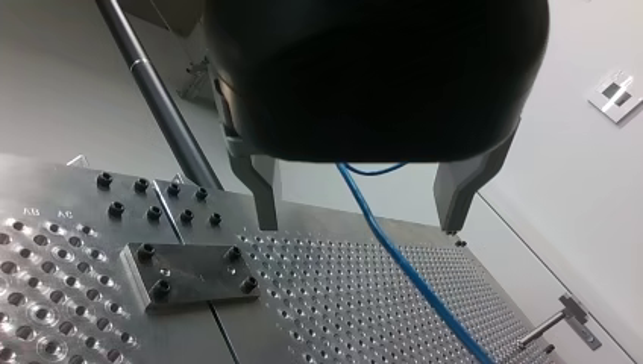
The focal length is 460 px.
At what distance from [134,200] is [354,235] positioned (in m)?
0.30

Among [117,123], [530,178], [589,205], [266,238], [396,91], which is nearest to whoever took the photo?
[396,91]

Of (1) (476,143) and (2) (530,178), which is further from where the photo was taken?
(2) (530,178)

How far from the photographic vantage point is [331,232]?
0.55m

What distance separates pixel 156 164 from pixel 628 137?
4.886ft

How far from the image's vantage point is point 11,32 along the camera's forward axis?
162.3 cm

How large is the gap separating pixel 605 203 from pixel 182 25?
2.25m

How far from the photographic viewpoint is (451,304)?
649 millimetres

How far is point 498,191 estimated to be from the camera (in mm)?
1415

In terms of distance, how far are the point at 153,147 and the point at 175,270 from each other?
4.987 ft

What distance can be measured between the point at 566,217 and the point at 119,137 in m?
1.46

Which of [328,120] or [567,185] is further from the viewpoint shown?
[567,185]

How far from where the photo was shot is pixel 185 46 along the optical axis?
2.54 meters

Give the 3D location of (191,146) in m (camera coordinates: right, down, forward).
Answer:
(-0.154, -0.057, 0.528)

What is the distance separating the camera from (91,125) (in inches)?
61.77

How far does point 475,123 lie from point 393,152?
0.01m

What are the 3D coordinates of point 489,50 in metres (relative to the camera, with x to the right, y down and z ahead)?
(0.025, -0.023, 0.072)

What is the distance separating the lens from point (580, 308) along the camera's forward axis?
65.0 cm

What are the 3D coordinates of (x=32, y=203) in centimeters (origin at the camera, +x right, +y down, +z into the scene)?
(-18.1, 0.5, 28.4)

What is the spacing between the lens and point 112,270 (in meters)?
0.29

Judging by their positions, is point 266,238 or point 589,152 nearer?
point 266,238

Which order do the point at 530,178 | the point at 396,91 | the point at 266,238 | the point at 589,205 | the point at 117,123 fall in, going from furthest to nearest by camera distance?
the point at 117,123 → the point at 530,178 → the point at 589,205 → the point at 266,238 → the point at 396,91

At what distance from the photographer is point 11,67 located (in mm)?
1488
